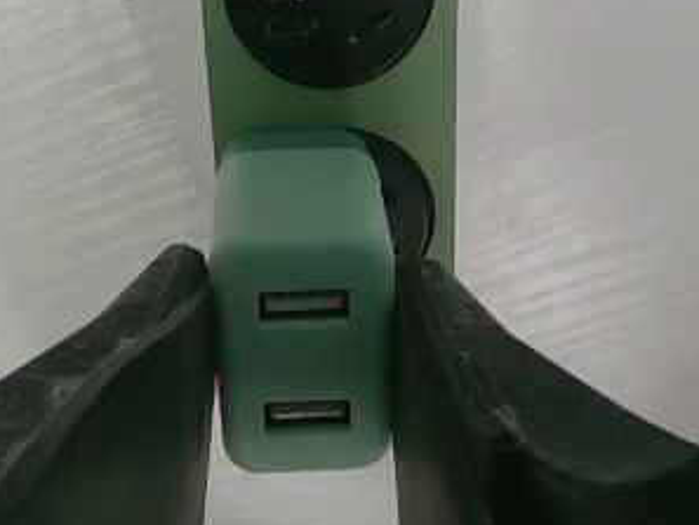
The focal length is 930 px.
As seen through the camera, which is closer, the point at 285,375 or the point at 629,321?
the point at 285,375

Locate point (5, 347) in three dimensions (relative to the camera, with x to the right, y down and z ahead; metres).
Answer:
(-0.079, 0.019, 0.212)

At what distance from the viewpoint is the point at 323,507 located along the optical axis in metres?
0.242

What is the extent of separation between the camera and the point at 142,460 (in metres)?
0.091

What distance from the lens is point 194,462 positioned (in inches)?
4.99

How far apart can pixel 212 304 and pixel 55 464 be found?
0.216 ft

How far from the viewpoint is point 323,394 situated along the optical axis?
0.134 metres

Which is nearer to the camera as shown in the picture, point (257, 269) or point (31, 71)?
point (257, 269)

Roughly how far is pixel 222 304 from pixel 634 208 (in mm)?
120

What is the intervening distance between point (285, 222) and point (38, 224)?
91 millimetres

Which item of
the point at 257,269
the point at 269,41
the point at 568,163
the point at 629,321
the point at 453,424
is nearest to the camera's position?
the point at 453,424

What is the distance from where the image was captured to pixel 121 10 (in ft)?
0.591

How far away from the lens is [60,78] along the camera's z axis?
18.5 cm

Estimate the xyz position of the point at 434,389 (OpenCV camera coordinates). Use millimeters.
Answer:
(9, 13, 102)

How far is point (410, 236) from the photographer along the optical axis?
0.173 meters

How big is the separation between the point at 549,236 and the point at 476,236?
0.056ft

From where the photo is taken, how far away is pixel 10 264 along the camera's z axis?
0.203 m

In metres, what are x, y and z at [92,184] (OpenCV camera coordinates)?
(-0.055, -0.017, 0.196)

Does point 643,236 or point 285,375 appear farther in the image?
point 643,236

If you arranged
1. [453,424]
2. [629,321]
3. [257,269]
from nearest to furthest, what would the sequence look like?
[453,424] < [257,269] < [629,321]

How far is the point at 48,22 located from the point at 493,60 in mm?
92

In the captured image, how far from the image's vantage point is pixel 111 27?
0.181 metres

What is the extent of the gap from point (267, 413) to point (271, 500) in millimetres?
111
